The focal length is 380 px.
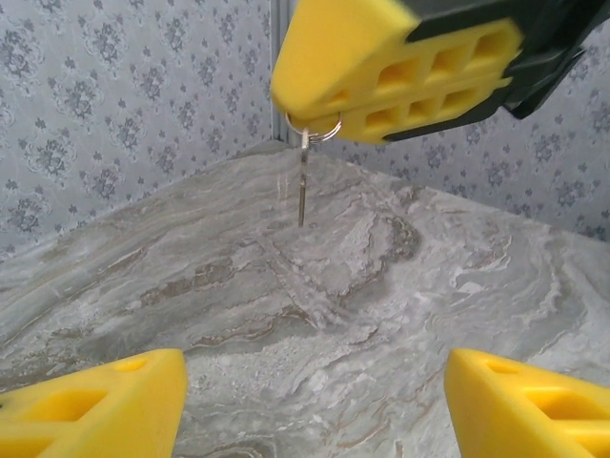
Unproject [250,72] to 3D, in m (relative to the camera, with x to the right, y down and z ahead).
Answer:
(-0.121, -0.321, 0.760)

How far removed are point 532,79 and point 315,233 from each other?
44.6 cm

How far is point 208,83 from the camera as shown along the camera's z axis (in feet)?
2.23

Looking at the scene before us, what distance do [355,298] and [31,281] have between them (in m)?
0.39

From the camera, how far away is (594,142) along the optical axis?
1.875ft

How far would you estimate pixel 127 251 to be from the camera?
1.644 feet

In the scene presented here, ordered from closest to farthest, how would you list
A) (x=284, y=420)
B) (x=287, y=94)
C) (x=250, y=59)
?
1. (x=287, y=94)
2. (x=284, y=420)
3. (x=250, y=59)

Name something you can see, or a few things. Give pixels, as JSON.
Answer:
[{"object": "small ring", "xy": [324, 138]}]

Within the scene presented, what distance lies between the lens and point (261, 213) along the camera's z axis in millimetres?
592

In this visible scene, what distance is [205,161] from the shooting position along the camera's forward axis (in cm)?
74.1

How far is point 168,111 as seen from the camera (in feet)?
2.07

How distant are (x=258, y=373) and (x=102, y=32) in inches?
19.35

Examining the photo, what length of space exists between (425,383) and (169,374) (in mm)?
328

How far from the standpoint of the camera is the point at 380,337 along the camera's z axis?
399 millimetres

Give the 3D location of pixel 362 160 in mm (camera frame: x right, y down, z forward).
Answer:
(117, -151, 824)

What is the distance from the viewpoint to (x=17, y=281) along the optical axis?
447 millimetres

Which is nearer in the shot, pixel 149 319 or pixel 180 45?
pixel 149 319

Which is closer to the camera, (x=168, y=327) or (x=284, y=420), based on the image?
(x=284, y=420)
